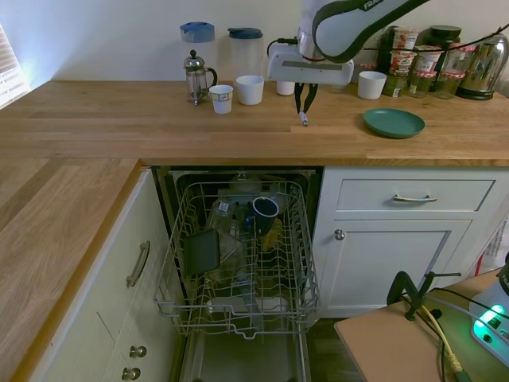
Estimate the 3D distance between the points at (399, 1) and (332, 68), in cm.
27.8
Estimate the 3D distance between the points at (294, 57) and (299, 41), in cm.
3.9
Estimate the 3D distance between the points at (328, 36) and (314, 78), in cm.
21.8
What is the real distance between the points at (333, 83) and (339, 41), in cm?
23.5
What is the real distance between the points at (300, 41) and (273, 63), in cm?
7.7
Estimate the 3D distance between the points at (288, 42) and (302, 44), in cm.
4.0
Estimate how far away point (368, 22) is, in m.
0.500
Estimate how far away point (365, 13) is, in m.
0.494
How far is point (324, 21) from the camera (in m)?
0.536
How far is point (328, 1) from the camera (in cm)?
59.8
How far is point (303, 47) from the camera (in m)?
0.683
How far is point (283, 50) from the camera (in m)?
0.713
